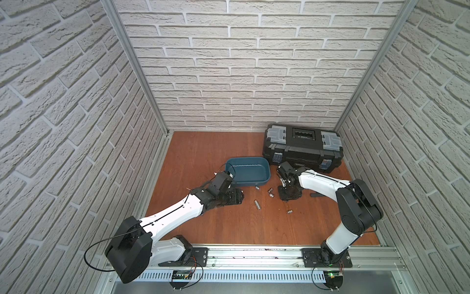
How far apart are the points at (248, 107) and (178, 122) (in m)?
0.493
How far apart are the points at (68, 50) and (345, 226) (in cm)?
98.6
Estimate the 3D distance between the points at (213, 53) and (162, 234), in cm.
80.2
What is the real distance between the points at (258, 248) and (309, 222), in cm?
27.7
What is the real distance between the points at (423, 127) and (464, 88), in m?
0.160
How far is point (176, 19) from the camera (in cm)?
76.0
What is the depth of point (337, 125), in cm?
119.8
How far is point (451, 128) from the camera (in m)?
0.564
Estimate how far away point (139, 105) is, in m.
0.955
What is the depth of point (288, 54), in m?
0.871
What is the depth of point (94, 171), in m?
0.659
